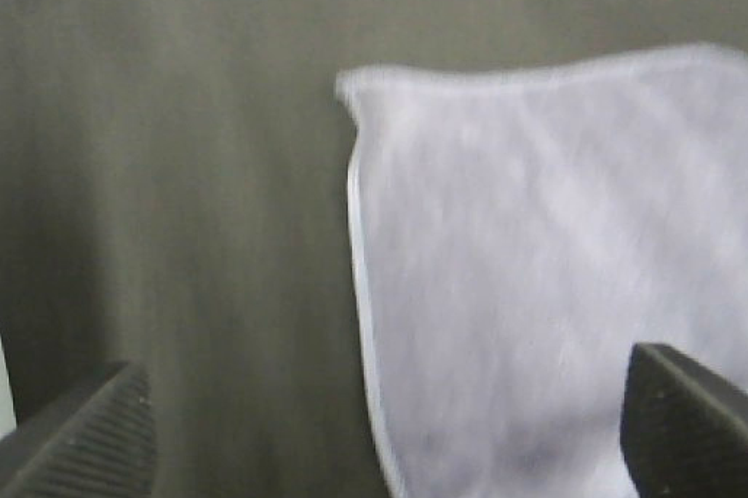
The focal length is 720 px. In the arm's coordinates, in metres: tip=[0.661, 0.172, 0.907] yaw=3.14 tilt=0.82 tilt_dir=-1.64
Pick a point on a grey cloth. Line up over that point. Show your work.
Grey cloth: at (550, 217)
Where the gripper would land: (335, 494)
Error right in the picture ~ 0.098 m
Error up in the picture ~ 0.124 m
Picture right, in the arm's axes = (cos(yaw), sin(yaw)) = (cos(3.14), sin(3.14)) = (-1.000, 0.002)
Picture up, in the arm's axes = (-sin(yaw), cos(yaw)) = (-0.002, -1.000)
Move = error right * picture right + error up * picture up = 0.098 * (-1.000, 0.002) + 0.124 * (-0.002, -1.000) = (-0.098, -0.124) m
Target = tip + move = (0.661, 0.172) + (-0.098, -0.124) = (0.563, 0.048) m
Distance to move = sqrt((-0.098)**2 + (-0.124)**2) = 0.158 m
Lined up before the move (within 0.02 m)? 0.158 >= 0.02, so no
